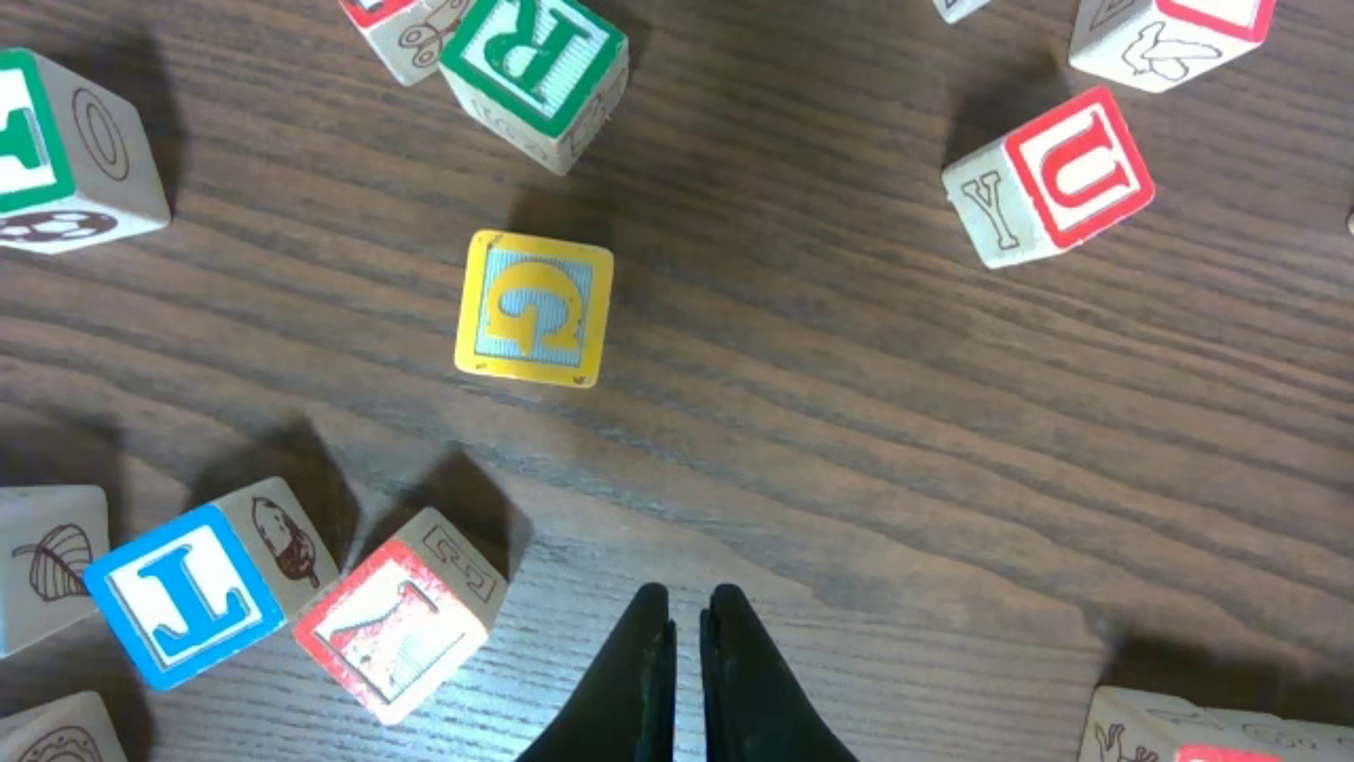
Which way, right or left in the image, would the block located at (81, 193) be shoved if the yellow cube located at (538, 278) were pushed straight into it? Answer: left
To touch the yellow cube located at (538, 278) and then the block located at (81, 193), should the gripper travel to the left or right? Answer: left
